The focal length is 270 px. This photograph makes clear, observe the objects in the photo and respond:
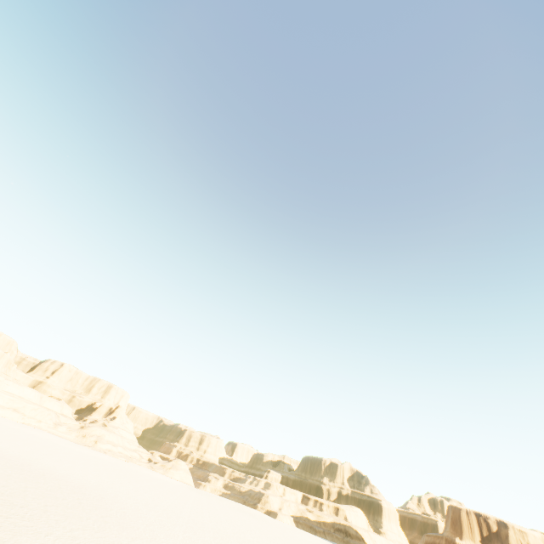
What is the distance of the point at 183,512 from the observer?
1228 inches

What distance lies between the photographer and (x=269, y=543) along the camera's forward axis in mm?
32219

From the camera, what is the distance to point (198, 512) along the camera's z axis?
35156 millimetres

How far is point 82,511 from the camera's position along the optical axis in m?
16.9

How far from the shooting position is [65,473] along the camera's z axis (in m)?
27.1

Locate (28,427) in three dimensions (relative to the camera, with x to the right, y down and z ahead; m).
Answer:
(-56.04, 35.70, 62.59)

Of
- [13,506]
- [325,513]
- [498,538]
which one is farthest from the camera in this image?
[325,513]

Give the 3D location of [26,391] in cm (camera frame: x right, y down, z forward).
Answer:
(-7162, 3488, 7944)

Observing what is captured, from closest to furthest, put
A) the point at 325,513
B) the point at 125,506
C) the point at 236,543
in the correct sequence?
the point at 125,506
the point at 236,543
the point at 325,513

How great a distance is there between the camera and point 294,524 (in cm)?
7000

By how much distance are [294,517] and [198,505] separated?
44148mm

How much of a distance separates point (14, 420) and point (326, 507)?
8815 cm

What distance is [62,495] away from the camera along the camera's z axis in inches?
739

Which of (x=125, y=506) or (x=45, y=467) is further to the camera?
(x=45, y=467)

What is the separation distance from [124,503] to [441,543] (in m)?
72.4

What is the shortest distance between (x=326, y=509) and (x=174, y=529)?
7850cm

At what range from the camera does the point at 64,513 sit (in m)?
15.1

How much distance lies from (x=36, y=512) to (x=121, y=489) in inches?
859

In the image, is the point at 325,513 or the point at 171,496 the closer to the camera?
the point at 171,496

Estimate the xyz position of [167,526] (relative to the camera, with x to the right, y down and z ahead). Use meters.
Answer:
(-8.18, 20.01, 21.38)

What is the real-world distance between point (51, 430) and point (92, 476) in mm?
62238

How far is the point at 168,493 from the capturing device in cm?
4438
